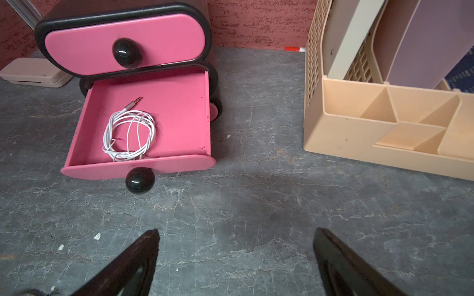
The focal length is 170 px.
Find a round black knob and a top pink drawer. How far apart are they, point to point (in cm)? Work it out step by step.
Round black knob: pixel (140, 177), depth ≈ 18.7 cm
Top pink drawer: pixel (170, 38), depth ≈ 19.9 cm
Difference in the image plane ≈ 15.5 cm
Depth difference = 19.9 - 18.7 = 1.2 cm
Straight-line distance = sqrt(difference in the image plane^2 + depth difference^2) = sqrt(15.5^2 + 1.2^2) = 15.5 cm
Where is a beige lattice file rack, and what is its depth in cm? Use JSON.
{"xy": [387, 121], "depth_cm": 19.7}
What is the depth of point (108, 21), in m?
0.178
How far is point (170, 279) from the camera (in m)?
0.207
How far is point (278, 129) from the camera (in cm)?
31.6
